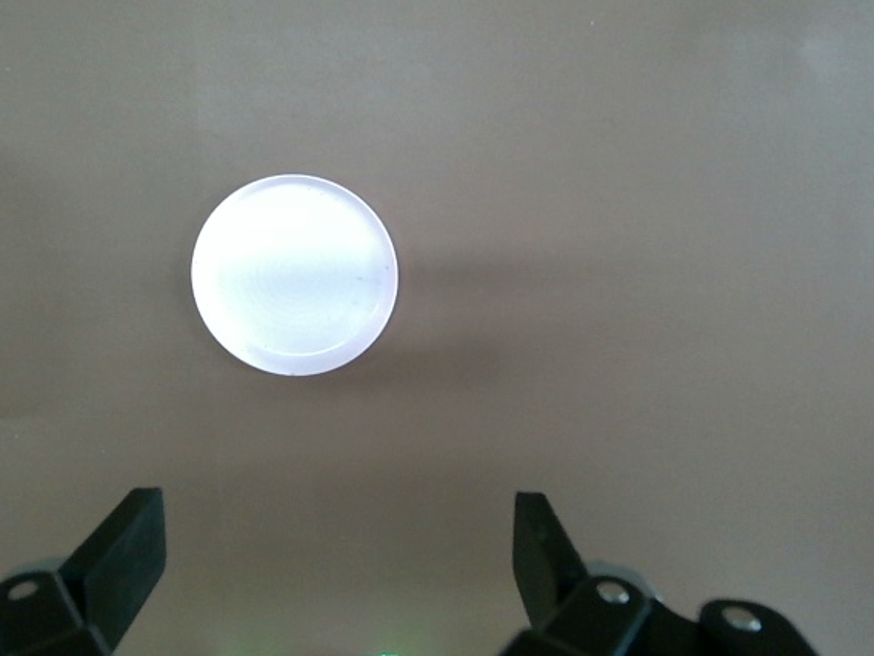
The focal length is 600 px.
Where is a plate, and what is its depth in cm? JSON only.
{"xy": [294, 270], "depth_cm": 55.2}
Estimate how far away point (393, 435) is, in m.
0.596
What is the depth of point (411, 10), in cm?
51.3
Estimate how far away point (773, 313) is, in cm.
58.8
